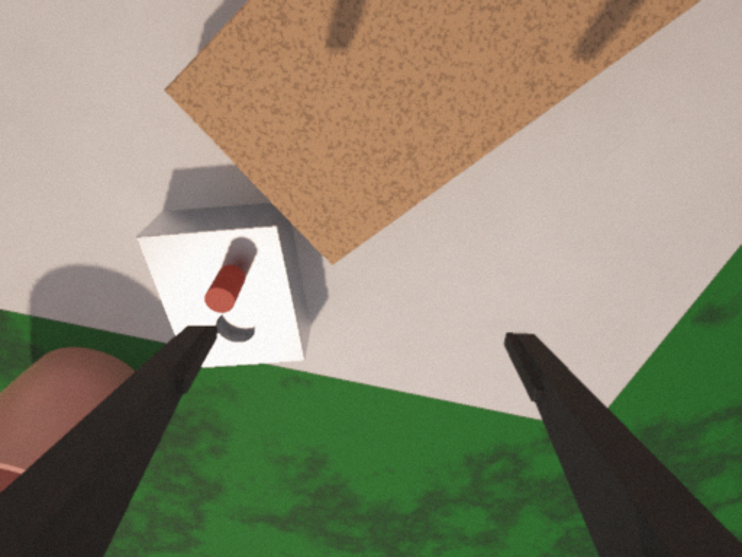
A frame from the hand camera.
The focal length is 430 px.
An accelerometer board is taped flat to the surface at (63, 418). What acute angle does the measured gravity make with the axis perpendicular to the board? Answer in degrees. 89
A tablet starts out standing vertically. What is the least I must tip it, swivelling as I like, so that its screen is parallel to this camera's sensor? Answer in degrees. 59
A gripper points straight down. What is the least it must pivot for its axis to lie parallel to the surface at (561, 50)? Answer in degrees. 90
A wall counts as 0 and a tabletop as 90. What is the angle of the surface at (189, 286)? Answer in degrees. 90
